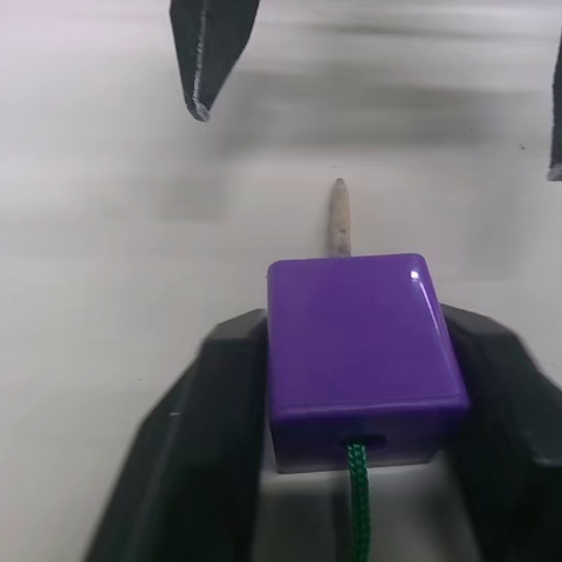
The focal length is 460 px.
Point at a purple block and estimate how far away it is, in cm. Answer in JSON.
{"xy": [365, 365], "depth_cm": 7.3}
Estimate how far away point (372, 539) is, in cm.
8.1
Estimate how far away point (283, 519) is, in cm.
8.3
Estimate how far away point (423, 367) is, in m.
0.072
